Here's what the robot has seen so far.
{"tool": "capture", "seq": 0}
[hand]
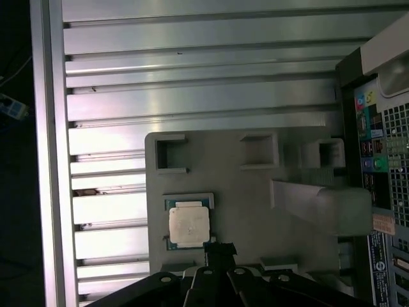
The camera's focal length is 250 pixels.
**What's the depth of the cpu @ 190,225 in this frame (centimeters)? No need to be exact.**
27

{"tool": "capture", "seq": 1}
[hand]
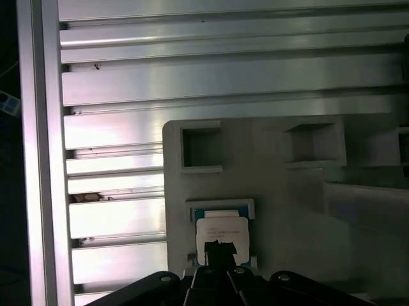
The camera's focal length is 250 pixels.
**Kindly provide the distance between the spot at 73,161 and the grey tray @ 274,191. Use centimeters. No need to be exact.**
18

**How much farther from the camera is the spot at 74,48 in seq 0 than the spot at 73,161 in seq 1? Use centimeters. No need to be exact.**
7

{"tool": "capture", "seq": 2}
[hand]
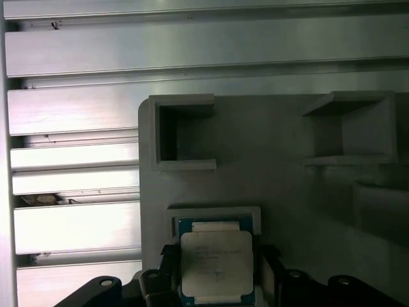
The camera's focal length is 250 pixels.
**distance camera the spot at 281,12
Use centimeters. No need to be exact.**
18

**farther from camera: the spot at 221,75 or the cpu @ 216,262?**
spot at 221,75

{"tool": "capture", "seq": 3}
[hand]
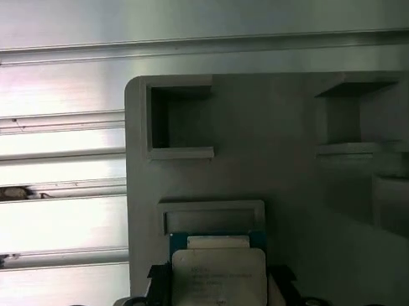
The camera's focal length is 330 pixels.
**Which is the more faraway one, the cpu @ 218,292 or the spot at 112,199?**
spot at 112,199

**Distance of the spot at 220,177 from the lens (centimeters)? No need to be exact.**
19

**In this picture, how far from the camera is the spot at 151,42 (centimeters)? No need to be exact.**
19

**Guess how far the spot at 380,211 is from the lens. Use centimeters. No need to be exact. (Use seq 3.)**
19

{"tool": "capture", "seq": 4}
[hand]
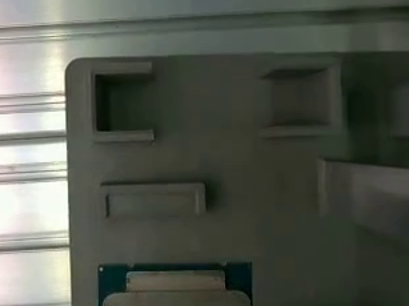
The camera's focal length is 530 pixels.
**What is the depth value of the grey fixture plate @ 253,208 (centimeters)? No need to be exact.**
30

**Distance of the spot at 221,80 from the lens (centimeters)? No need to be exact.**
30

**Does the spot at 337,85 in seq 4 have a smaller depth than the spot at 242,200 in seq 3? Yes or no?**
No.

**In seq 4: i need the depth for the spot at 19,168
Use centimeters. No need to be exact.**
29

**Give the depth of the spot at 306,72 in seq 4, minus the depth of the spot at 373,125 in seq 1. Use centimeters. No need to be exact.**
5

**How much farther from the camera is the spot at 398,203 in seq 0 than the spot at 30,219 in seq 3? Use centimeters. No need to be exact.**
4

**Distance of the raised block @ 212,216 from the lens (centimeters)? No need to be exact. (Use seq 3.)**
18

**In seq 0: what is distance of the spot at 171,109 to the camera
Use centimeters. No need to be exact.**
30

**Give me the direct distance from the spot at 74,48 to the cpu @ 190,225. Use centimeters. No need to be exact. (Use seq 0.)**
25

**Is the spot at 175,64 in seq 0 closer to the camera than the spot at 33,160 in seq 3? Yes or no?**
No.

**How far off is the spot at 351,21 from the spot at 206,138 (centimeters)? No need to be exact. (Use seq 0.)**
23

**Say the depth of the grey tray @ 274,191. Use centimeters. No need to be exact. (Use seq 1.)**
22

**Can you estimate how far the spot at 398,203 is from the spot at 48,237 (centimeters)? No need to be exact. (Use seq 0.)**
37

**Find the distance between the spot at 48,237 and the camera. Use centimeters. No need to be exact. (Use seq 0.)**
29

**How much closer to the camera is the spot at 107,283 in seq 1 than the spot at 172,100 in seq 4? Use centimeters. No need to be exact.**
7

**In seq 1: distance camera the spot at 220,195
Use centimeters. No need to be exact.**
22

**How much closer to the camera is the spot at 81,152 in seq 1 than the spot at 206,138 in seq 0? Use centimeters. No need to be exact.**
6

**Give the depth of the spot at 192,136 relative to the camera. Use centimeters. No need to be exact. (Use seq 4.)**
30

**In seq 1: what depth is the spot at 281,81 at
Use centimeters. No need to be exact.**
23

